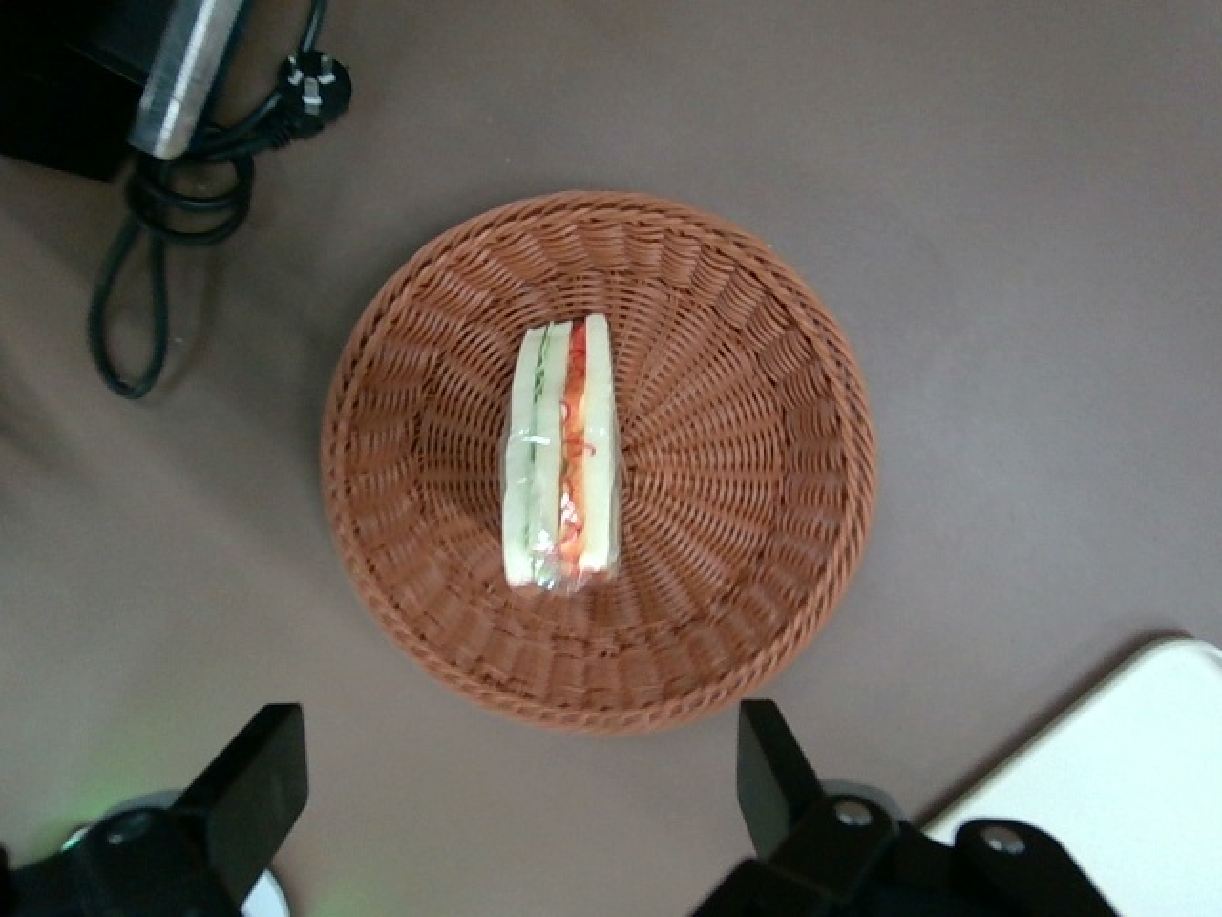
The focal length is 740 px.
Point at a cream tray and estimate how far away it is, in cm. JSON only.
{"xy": [1127, 782], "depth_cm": 46.8}
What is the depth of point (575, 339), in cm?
39.4
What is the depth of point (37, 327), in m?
0.44
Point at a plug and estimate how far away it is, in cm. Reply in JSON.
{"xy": [306, 81], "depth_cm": 38.1}
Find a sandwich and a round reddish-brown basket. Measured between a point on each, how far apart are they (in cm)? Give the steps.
Sandwich: at (558, 453), depth ≈ 35.2 cm
Round reddish-brown basket: at (762, 423), depth ≈ 42.2 cm
Gap across the image ≈ 11.2 cm
Depth gap = 42.2 - 35.2 = 7.0 cm
Distance = sqrt(gap across the image^2 + depth gap^2) = sqrt(11.2^2 + 7.0^2) = 13.2 cm
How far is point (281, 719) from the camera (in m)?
0.13
